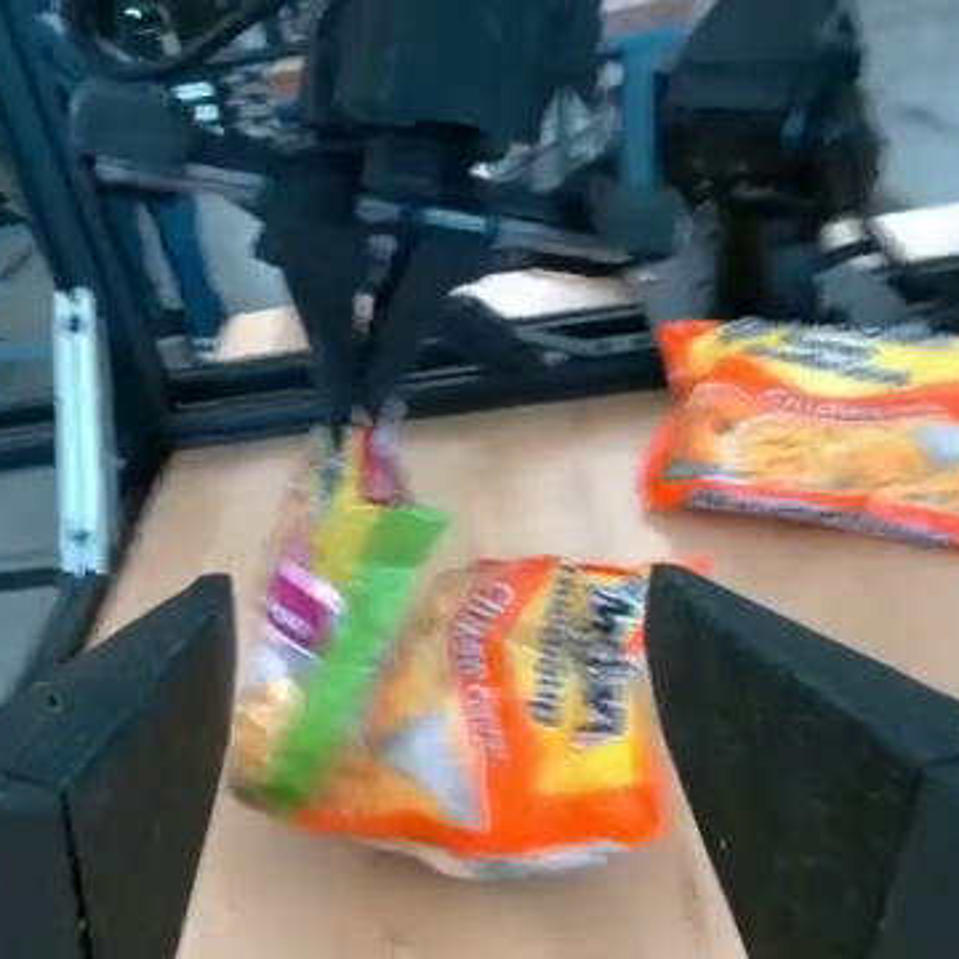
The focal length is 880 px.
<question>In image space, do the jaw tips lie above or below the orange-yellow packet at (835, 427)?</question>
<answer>Below</answer>
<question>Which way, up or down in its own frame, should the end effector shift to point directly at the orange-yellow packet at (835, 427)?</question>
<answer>Down</answer>
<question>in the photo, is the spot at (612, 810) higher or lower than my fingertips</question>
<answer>Lower</answer>
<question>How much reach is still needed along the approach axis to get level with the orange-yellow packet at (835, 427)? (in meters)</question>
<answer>0.258 meters</answer>
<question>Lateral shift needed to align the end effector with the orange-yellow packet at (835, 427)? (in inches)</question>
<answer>Right: 7.6 inches</answer>
